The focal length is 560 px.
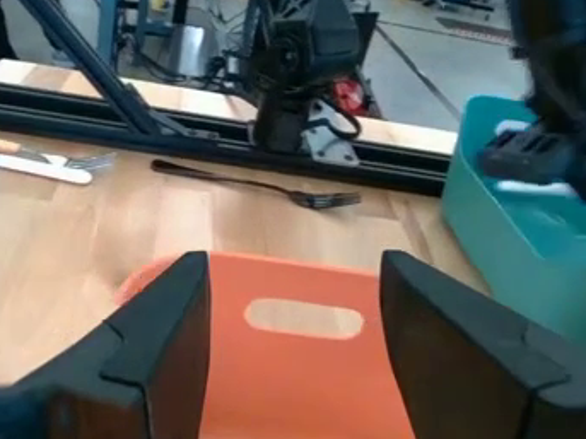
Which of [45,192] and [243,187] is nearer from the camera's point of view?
[45,192]

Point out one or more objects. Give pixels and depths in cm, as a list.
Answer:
- orange rectangular bin (279, 378): 29.6 cm

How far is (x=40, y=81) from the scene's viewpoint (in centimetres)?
60.4

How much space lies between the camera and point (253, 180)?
55.5cm

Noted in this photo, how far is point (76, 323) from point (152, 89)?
385 mm

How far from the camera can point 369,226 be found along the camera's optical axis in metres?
0.538

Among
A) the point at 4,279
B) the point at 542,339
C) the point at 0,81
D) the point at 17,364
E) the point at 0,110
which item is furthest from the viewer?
the point at 0,81

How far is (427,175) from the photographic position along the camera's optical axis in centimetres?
61.3

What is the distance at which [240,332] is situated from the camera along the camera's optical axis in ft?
0.909

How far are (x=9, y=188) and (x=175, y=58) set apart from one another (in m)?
2.456

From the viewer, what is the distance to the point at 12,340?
32.8 centimetres

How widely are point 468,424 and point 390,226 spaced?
0.476 meters

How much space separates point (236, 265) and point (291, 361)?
0.065m

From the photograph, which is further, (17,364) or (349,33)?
(349,33)

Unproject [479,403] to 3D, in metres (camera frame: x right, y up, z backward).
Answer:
(0.023, -0.023, -0.074)

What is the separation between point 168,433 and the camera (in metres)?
0.071

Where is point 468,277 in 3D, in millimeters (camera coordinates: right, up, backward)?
(151, -49, -505)

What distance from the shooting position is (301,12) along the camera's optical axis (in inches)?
19.74
